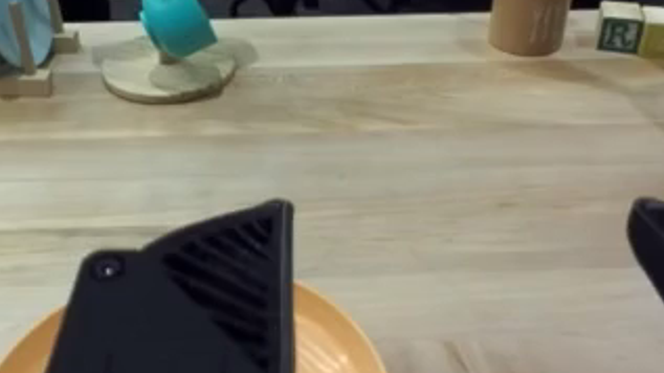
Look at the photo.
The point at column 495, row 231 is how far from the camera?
~427 mm

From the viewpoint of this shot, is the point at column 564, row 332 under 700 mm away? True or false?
True

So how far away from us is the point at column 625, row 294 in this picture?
~395 mm

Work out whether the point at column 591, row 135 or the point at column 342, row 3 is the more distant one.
The point at column 342, row 3

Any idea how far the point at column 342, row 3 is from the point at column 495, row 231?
~1982 mm

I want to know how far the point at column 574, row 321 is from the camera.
~380 mm

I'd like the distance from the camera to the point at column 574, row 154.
~482 mm

